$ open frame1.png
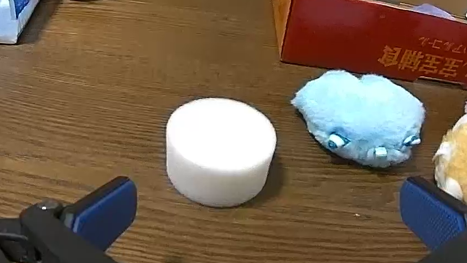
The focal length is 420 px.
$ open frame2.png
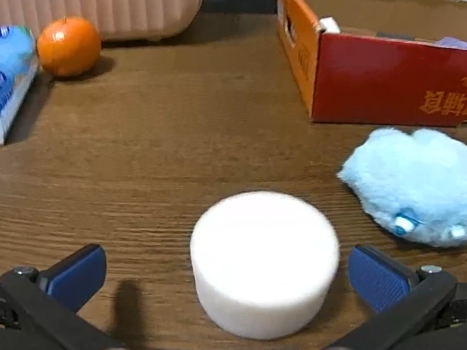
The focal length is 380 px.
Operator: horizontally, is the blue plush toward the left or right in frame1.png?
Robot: right
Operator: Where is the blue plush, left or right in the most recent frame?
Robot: right
